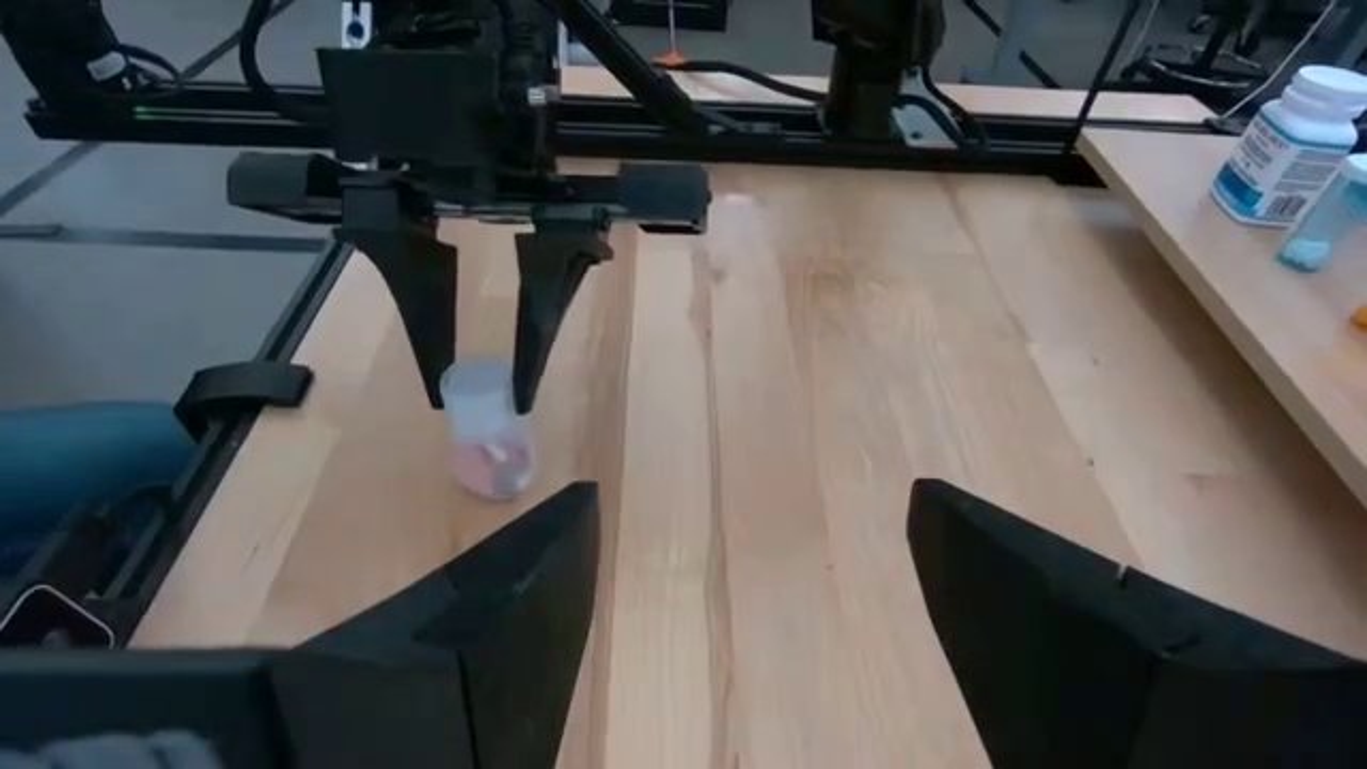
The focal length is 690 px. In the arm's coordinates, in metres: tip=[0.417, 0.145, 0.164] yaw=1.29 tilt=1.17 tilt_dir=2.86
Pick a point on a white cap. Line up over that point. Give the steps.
White cap: pixel (477, 381)
Going straight down, the gripper lands: below the image
Error right in the image ≈ -0.096 m
Error up in the image ≈ 0.141 m
Image right, in the arm's axes = (cos(yaw), sin(yaw)) = (cos(1.29), sin(1.29)) = (0.277, 0.961)
Image up, in the arm's axes = (-sin(yaw), cos(yaw)) = (-0.961, 0.277)
Move = error right × image right + error up × image up = -0.096 × (0.277, 0.961) + 0.141 × (-0.961, 0.277) = (-0.162, -0.053) m
Goal = tip + move = (0.417, 0.145) + (-0.162, -0.053) = (0.255, 0.092) m
Length of the move = √((-0.162)² + (-0.053)²) = 0.170 m
Lined up before the move (within 0.02 m)? 0.170 ≥ 0.02, so no
